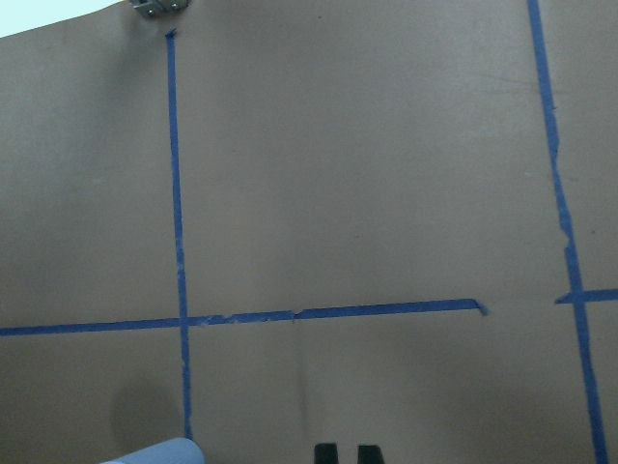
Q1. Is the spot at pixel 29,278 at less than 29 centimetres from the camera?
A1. No.

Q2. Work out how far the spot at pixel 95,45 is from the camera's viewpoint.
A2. 57.4 centimetres.

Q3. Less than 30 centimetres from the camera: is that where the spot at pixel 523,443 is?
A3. No.

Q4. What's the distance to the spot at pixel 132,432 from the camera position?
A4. It's roughly 49.7 centimetres from the lens.

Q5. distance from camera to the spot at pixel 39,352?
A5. The spot at pixel 39,352 sits about 54.3 centimetres away.

